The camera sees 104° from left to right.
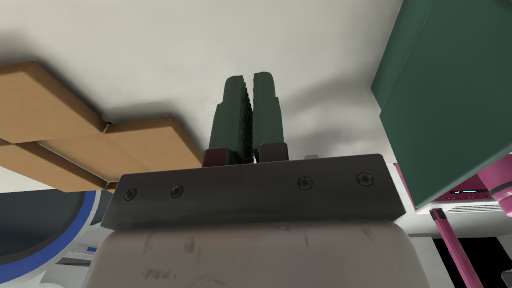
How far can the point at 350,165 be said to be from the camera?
0.064 meters

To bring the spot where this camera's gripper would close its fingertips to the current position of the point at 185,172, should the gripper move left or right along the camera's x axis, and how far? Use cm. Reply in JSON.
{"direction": "left", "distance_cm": 2.4}

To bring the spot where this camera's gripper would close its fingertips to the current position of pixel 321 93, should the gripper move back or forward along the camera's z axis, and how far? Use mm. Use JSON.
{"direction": "forward", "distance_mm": 68}

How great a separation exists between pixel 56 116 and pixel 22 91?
0.102ft

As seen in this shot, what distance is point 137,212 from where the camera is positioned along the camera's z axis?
2.63 inches

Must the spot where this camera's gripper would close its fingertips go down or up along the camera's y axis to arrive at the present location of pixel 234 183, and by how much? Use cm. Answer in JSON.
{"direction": "down", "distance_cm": 4.2}

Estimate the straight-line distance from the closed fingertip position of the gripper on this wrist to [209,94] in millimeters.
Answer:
85

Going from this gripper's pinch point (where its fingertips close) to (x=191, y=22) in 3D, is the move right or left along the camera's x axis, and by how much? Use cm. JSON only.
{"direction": "left", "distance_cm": 4.5}

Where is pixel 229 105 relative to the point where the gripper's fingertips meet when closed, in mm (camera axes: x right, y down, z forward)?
(-12, 10, -29)

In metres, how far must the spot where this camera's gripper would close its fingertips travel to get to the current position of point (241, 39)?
0.058

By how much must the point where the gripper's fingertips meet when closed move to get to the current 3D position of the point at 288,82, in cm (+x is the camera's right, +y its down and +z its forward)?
(3.2, -2.8, 5.8)

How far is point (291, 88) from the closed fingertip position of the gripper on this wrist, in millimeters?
76

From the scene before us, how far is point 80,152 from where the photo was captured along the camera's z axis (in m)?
0.276

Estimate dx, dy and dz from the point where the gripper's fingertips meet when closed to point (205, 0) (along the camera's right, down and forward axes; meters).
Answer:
(-0.032, -0.066, 0.004)

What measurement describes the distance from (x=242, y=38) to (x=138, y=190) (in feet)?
0.428

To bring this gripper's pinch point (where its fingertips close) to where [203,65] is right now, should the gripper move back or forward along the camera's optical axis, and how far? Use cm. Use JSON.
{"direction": "forward", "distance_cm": 4.3}

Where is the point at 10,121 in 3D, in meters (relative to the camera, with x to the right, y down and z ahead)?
(-0.248, -0.023, 0.201)

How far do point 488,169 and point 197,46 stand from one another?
3.850 ft

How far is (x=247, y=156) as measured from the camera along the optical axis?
100 mm

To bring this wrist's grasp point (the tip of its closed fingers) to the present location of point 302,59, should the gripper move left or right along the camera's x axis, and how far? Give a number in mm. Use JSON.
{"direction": "right", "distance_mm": 40}
